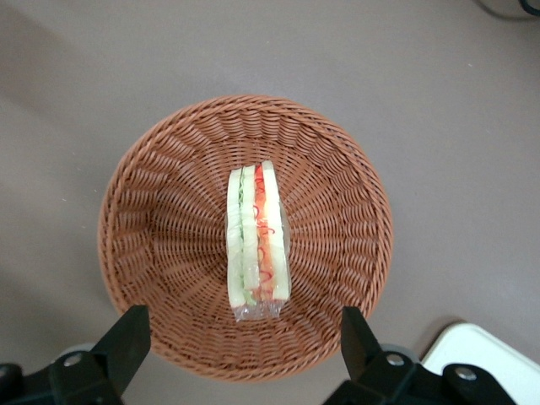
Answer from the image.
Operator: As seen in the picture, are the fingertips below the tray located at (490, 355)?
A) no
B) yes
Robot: A
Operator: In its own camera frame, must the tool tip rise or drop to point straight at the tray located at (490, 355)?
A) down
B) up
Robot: A
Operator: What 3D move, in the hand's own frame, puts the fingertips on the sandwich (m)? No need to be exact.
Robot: 0.00 m to the right, 0.00 m up and 0.11 m forward
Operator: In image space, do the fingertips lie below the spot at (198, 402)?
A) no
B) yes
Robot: A
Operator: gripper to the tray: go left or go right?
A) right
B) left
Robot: A
